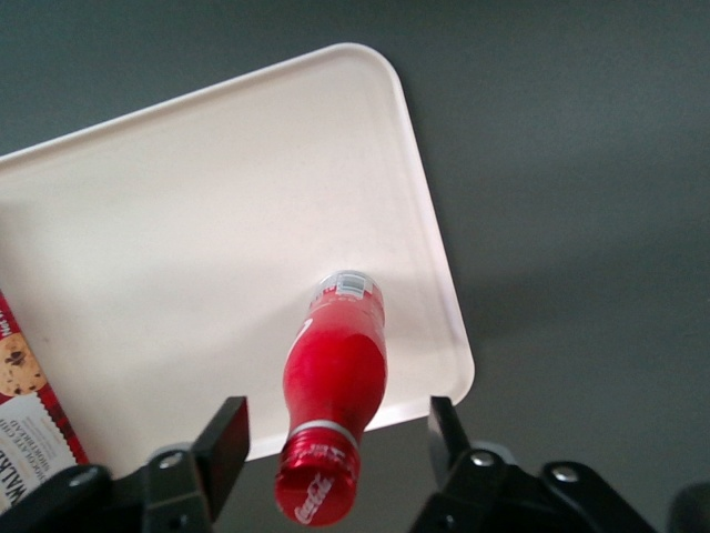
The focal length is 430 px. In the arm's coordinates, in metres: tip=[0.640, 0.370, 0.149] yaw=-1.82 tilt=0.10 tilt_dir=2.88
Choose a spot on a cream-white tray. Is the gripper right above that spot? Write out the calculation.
Cream-white tray: pixel (200, 244)
Where the gripper would land: (333, 414)
Offset right in the image ≈ -0.102 m
Offset up in the image ≈ 0.036 m
Image right, in the arm's axes = (cos(yaw), sin(yaw)) = (cos(-1.82), sin(-1.82)) = (-0.247, -0.969)
Image up, in the arm's axes = (-sin(yaw), cos(yaw)) = (0.969, -0.247)
Move = offset right × image right + offset up × image up = -0.102 × (-0.247, -0.969) + 0.036 × (0.969, -0.247) = (0.060, 0.090) m
Goal = tip + move = (0.640, 0.370) + (0.060, 0.090) = (0.700, 0.460) m
Distance to move = √(0.060² + 0.090²) = 0.108 m
Lined up (within 0.02 m)? 0.108 ≥ 0.02, so no
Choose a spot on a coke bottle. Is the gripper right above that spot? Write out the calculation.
Coke bottle: pixel (333, 366)
Where the gripper would land: (333, 414)
Offset right in the image ≈ 0.000 m
Offset up in the image ≈ 0.009 m
Image right, in the arm's axes = (cos(yaw), sin(yaw)) = (cos(-1.82), sin(-1.82)) = (-0.247, -0.969)
Image up, in the arm's axes = (-sin(yaw), cos(yaw)) = (0.969, -0.247)
Move = offset right × image right + offset up × image up = 0.000 × (-0.247, -0.969) + 0.009 × (0.969, -0.247) = (0.009, -0.002) m
Goal = tip + move = (0.640, 0.370) + (0.009, -0.002) = (0.649, 0.368) m
Distance to move = √(0.009² + (-0.002)²) = 0.009 m
Lined up (within 0.02 m)? 0.009 < 0.02, so yes
